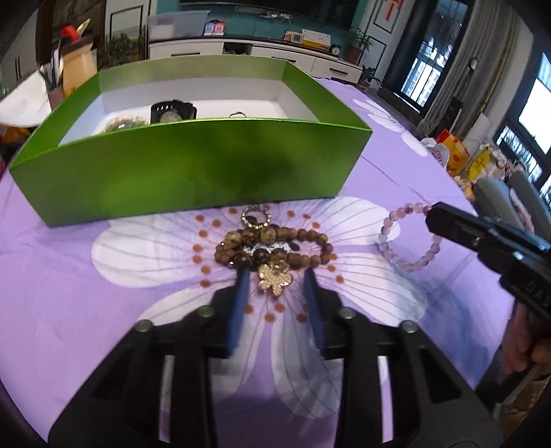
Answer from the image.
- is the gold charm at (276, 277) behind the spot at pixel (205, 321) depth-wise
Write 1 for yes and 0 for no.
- 1
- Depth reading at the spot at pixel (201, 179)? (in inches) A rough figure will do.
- The depth of the spot at pixel (201, 179) is 5 inches.
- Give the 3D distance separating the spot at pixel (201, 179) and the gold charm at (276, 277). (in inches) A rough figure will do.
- Straight-line distance, the spot at pixel (201, 179) to the gold charm at (276, 277): 3 inches.
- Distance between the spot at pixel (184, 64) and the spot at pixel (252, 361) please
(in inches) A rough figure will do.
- The 3D distance between the spot at pixel (184, 64) and the spot at pixel (252, 361) comes to 13 inches.
